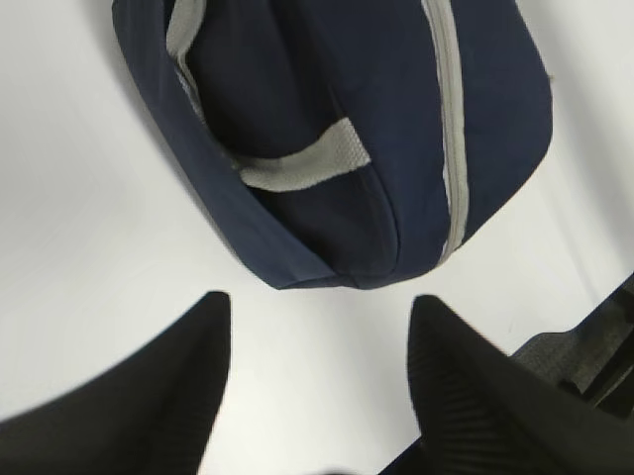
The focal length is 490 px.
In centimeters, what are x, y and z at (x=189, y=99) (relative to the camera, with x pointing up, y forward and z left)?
(6.9, 27.8, 7.2)

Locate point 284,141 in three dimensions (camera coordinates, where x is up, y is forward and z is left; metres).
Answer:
(0.040, 0.245, 0.016)

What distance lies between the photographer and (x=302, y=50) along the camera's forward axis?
203mm

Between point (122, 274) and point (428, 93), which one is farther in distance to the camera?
point (122, 274)

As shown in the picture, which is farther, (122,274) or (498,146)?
(122,274)

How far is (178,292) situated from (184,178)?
8.7 centimetres

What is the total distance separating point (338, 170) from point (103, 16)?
25.3 centimetres

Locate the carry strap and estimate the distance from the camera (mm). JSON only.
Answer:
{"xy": [298, 168], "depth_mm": 245}

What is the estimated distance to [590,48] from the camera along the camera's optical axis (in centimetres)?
57.8

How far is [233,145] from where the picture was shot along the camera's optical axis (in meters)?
0.283

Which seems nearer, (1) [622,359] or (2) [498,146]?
(2) [498,146]

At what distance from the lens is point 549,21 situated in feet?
1.819

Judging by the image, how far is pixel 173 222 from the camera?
1.207ft

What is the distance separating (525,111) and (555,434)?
218 mm

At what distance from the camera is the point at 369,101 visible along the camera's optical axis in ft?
0.656

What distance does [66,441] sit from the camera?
57mm

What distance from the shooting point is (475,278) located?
1.566 feet

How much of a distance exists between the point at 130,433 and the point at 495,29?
24.3cm
